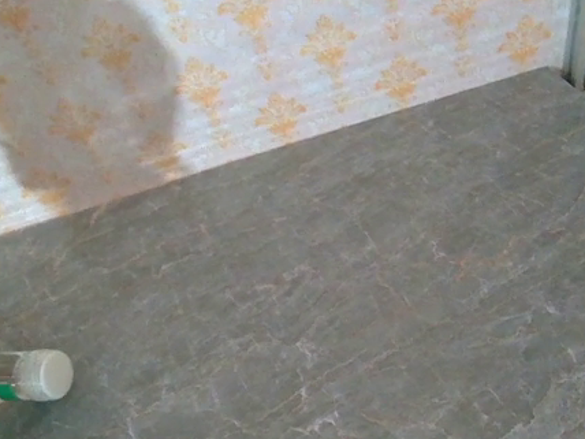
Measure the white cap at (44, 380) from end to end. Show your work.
Physical size ≈ 4.0 cm
Edges: (44, 350), (44, 401)
Size in the image = 401 - 350 = 51 px
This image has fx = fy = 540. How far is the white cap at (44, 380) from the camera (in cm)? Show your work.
Depth = focal length * physical size / size in the image = 540 * 4.0 / 51 = 42.4 cm
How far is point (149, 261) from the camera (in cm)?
54.2
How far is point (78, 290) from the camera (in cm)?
53.8
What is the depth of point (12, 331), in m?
0.519
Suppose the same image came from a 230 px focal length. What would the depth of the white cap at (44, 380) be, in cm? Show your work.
Depth = focal length * physical size / size in the image = 230 * 4.0 / 51 = 18.0 cm
